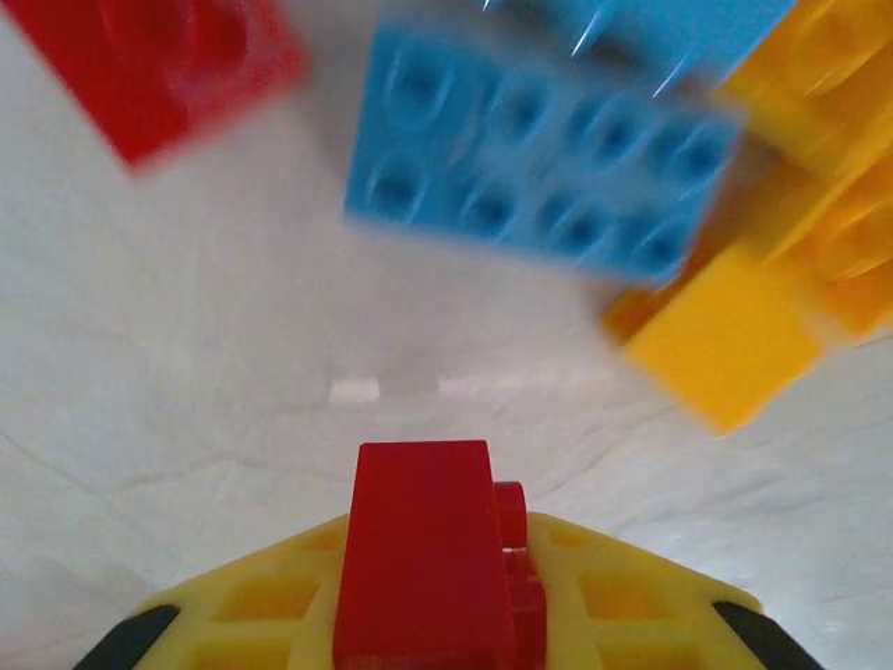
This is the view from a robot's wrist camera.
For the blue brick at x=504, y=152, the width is 29 mm.
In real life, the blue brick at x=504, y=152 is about 63 mm long.
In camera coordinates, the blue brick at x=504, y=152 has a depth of 90 mm.
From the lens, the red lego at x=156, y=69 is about 79 mm away.
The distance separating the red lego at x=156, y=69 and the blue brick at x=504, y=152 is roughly 54 mm.
